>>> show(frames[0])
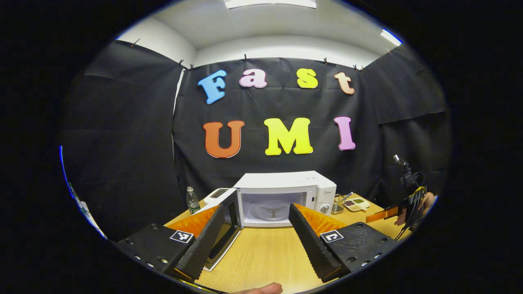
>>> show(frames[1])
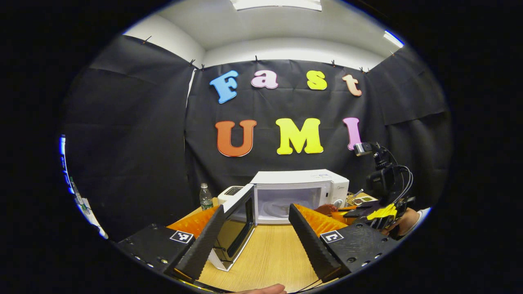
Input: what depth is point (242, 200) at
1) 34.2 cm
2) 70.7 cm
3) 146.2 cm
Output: 1)
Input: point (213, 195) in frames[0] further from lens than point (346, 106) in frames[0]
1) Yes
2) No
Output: 2)
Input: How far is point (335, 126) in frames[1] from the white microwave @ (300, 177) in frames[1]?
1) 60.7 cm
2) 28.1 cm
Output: 1)
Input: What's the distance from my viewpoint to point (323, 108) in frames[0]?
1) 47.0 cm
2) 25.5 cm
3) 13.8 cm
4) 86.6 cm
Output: 4)
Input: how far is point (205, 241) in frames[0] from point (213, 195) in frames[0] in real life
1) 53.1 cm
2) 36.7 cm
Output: 1)
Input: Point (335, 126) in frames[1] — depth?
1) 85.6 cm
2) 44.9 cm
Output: 1)
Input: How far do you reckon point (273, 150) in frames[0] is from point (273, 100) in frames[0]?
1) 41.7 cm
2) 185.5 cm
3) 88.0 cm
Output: 1)
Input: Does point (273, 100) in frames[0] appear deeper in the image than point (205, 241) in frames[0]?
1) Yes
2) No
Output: 1)
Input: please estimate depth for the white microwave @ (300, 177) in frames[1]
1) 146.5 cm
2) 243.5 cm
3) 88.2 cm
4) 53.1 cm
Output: 4)
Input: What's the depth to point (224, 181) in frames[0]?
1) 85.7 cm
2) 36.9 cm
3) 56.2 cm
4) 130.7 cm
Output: 1)
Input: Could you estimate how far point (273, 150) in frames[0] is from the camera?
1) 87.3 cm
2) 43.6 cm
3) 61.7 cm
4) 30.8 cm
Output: 1)
